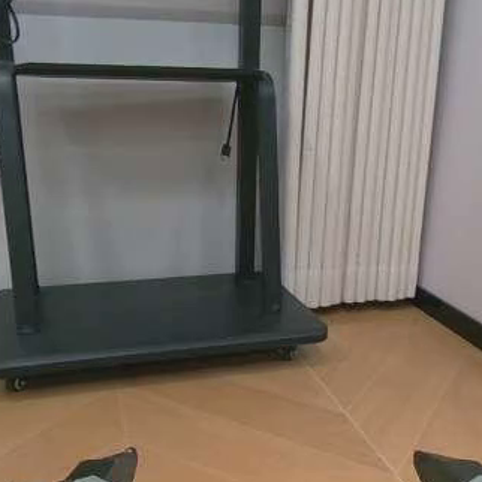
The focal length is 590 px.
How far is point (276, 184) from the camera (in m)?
1.266
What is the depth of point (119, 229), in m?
1.482
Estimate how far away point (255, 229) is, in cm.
146.2
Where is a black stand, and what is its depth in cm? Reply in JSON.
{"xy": [51, 330], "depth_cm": 119.9}
